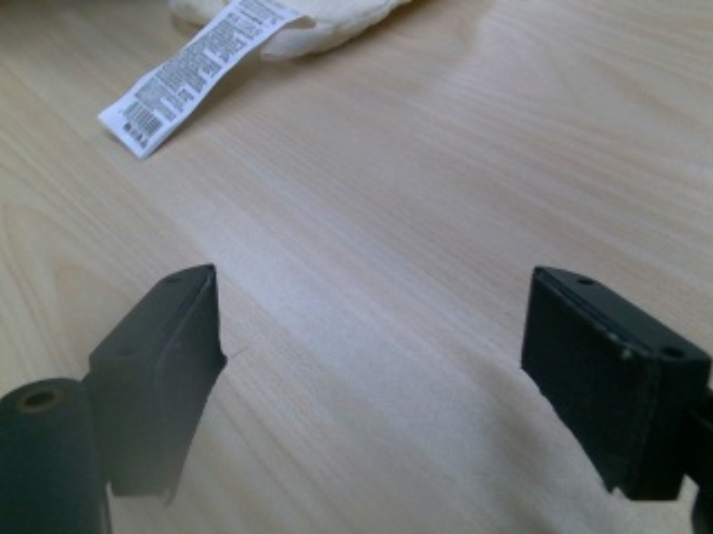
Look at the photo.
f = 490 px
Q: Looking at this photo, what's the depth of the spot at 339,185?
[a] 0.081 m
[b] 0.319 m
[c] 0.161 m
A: c
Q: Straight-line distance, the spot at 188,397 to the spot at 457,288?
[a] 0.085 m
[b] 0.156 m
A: a
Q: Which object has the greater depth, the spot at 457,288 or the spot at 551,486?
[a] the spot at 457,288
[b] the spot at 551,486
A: a
